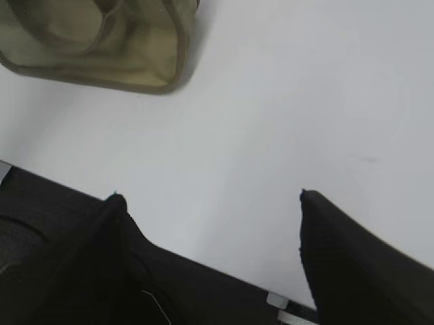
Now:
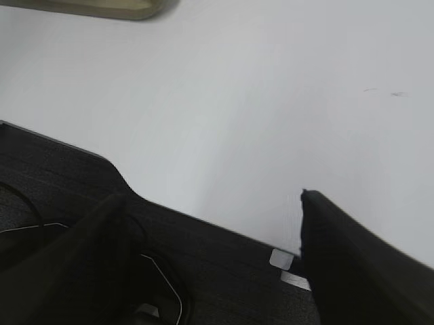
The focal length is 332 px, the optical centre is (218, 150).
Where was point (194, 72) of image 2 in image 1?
[203, 137]
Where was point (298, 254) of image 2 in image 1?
[289, 298]
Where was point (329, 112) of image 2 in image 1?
[315, 174]
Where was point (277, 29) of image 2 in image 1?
[272, 103]
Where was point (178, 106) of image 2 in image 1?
[190, 167]
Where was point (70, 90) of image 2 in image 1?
[100, 151]
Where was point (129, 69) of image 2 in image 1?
[149, 134]
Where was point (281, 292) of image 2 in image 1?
out of view
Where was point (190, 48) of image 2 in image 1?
[201, 117]
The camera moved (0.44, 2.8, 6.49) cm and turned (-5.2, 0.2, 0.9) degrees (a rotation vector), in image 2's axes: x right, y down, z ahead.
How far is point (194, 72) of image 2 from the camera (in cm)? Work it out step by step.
In image 1: (203, 137)
Lens distortion: small
Corrected for the turn = (203, 137) rotated by (5.2, -0.2, -0.9) degrees = (201, 107)
Disparity in y = 107 - 72 = 35 px
Pixels from centre = 107 - 150 = -43 px
Depth = (focal length * move down - pixels from centre * move ahead) / disparity = (332 * 2.8 - (-43) * 6.49) / 35 = (929.6 - (-279.07)) / 35 = 1208.67 / 35 = 34.5 cm
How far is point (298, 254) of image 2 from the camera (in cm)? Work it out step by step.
In image 1: (289, 298)
Lens distortion: small
Corrected for the turn = (289, 298) rotated by (5.2, -0.2, -0.9) degrees = (287, 262)
Disparity in x = 287 - 298 = -11 px
Pixels from centre = 287 - 218 = 69 px
Depth = (focal length * move right - pixels from centre * move ahead) / disparity = (332 * 0.44 - 69 * 6.49) / (-11) = (146.08 - 447.81) / (-11) = -301.73 / (-11) = 27.4 cm
